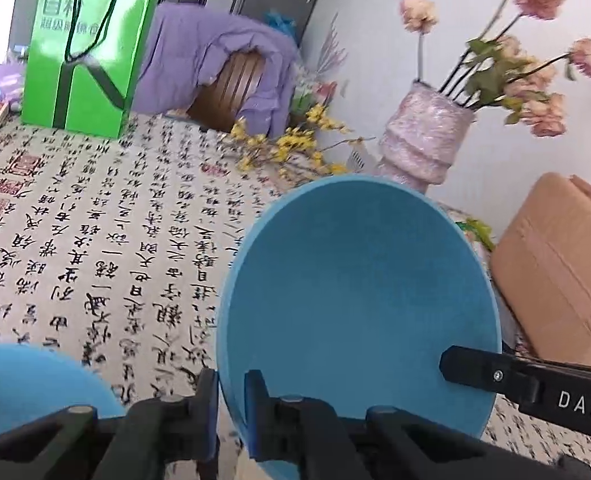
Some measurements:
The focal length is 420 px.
What depth does the camera see pixel (513, 151) at? A rough figure will do. 93 cm
What's the distance from my viewpoint to pixel (63, 281)? A rough figure will do. 34 cm
how far behind pixel (272, 305), depth-wise, is pixel (322, 21)? A rough figure will do. 233 cm
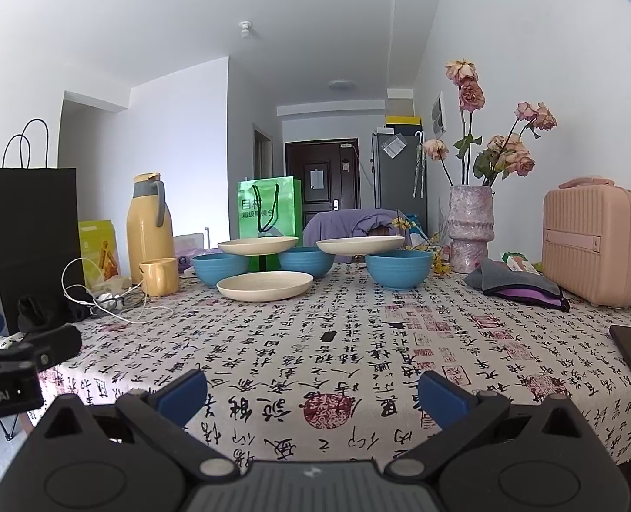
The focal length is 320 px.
What depth does the camera see pixel (343, 63) at? A rough figure will do. 321 cm
What's the distance from my viewpoint to pixel (547, 161)? A rough figure will do. 86 cm
how far behind pixel (57, 141), depth-wise, is pixel (107, 199)? A rough figure will do. 110 cm
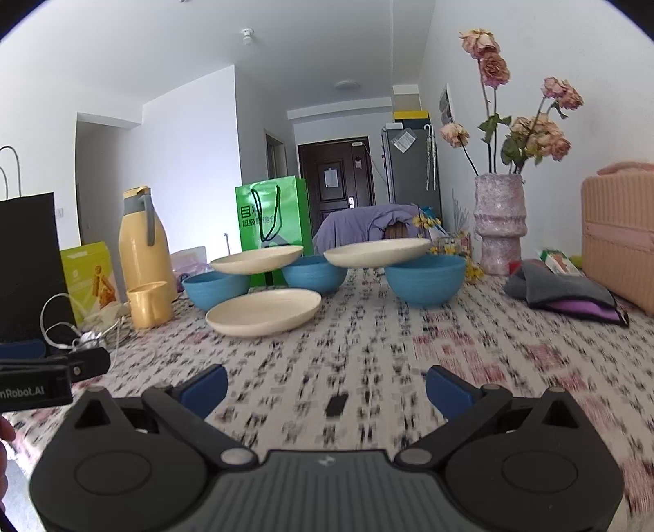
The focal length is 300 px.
What depth does the camera see pixel (328, 234) at? A rough figure will do. 137 cm
What's the distance from my viewpoint to pixel (152, 179)? A rough figure will do. 289 cm
how far behind pixel (292, 212), depth-wise, is pixel (210, 255)? A rough figure will do. 230 cm
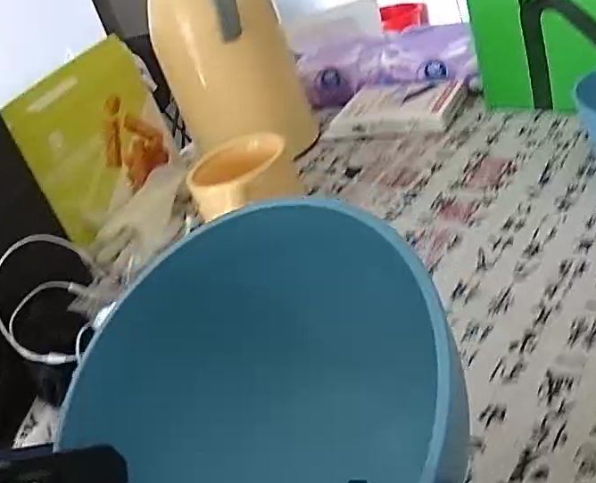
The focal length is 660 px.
What depth does the camera see pixel (321, 426) at? A rough figure will do. 21 cm
What's the distance from my viewpoint to pixel (550, 461)? A rough figure will do. 31 cm
how far behind pixel (168, 407), depth-wise, is pixel (522, 72)? A rough figure will do. 42 cm
